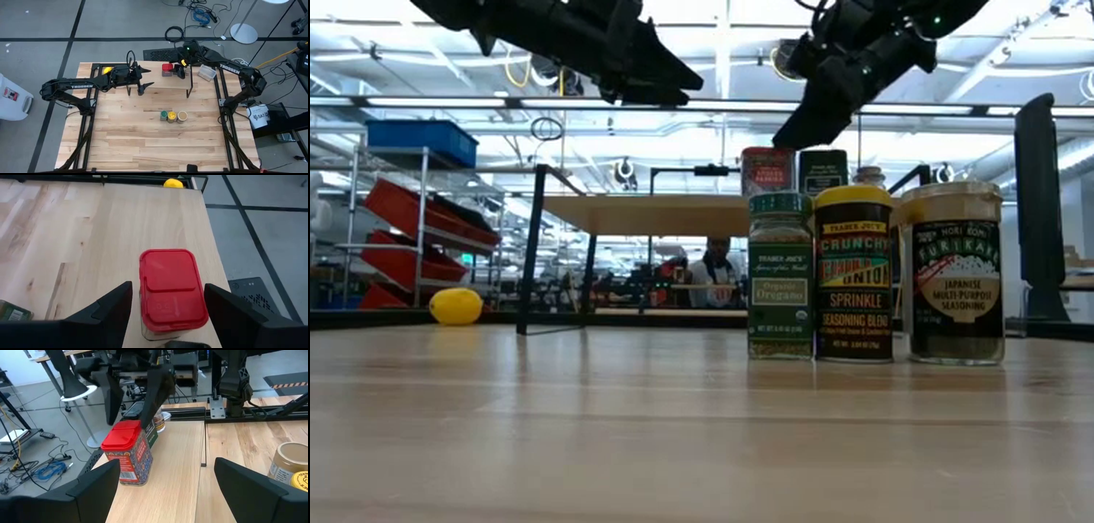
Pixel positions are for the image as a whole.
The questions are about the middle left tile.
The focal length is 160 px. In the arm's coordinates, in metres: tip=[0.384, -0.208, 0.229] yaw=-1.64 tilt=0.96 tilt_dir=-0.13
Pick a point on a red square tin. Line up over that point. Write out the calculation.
Red square tin: pixel (171, 288)
Going straight down, the gripper lands at: (169, 290)
Offset right in the picture: about 0.003 m
Offset up in the picture: about 0.002 m
Picture right, in the arm's axes = (cos(yaw), sin(yaw)) = (cos(-1.64), sin(-1.64)) = (-0.069, -0.998)
Picture up, in the arm's axes = (-sin(yaw), cos(yaw)) = (0.998, -0.069)
Move = offset right * picture right + offset up * picture up = 0.003 * (-0.069, -0.998) + 0.002 * (0.998, -0.069) = (0.002, -0.003) m
New position = tip + move = (0.384, -0.208) + (0.002, -0.003) = (0.386, -0.211) m
Length of the move = sqrt(0.002^2 + (-0.003)^2) = 0.004 m
Lined up before the move (within 0.02 m)? 0.004 < 0.02, so yes
